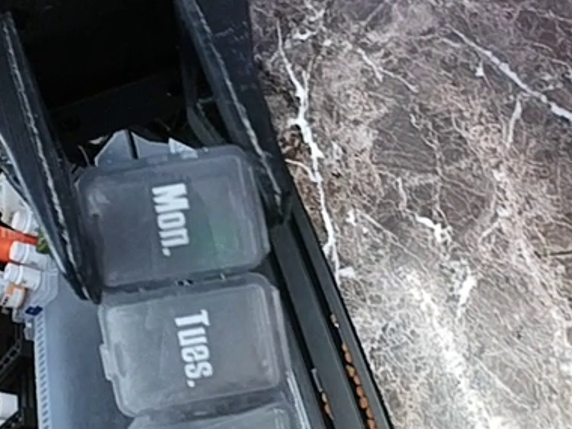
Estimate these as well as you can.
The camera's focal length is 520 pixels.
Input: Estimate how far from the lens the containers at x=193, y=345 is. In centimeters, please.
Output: 10.8 centimeters.
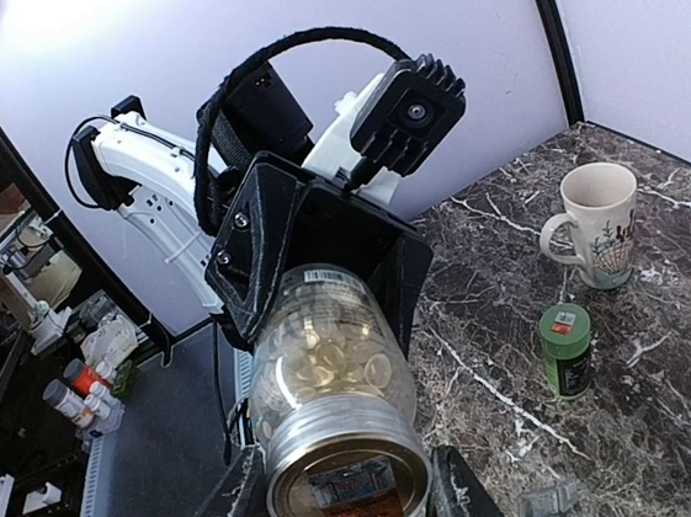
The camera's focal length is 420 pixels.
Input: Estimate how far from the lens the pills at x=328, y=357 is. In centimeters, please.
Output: 11.1 centimeters.
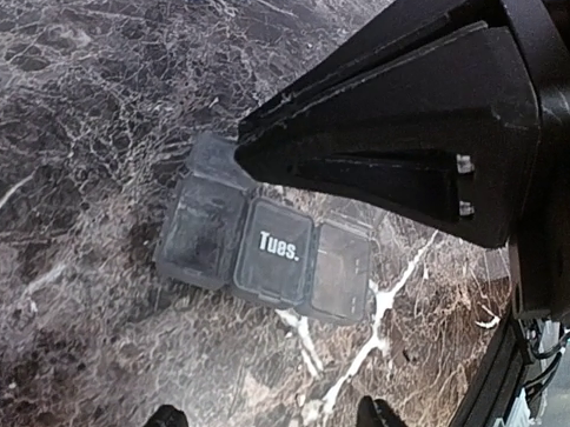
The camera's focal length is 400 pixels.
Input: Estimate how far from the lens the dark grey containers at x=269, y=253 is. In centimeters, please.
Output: 14.0 centimeters.
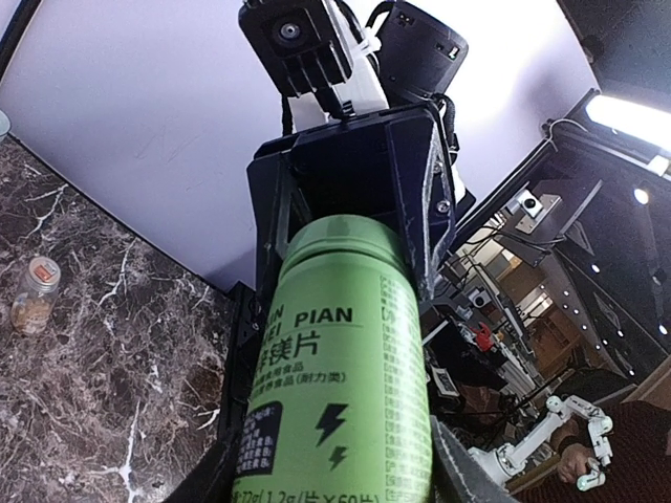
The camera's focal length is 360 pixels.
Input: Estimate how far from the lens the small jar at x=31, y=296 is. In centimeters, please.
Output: 29.3 centimeters.
